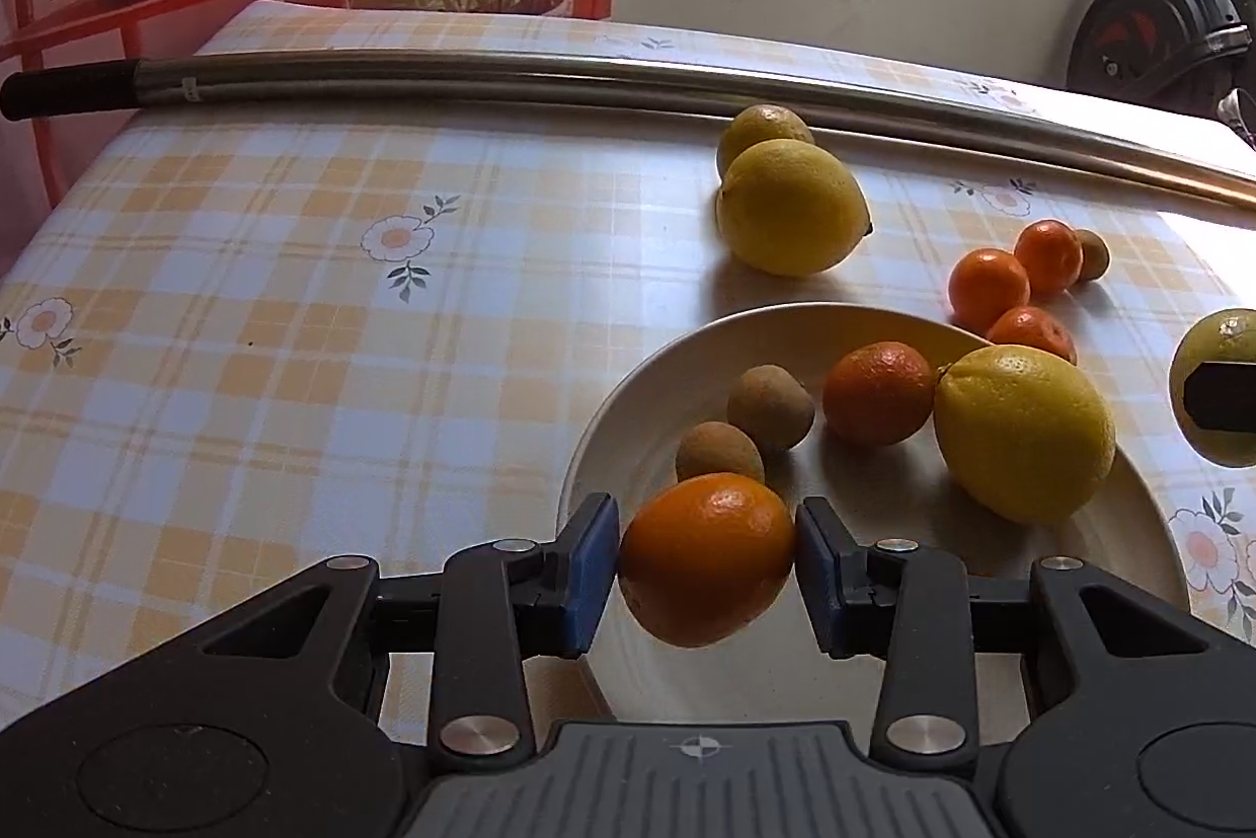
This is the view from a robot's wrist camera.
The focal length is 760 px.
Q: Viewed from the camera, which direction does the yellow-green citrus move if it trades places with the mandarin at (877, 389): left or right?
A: Left
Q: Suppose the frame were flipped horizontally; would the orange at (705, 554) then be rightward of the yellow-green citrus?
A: Yes
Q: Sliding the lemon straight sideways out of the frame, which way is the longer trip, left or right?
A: Left
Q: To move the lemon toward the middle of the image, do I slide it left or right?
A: Left
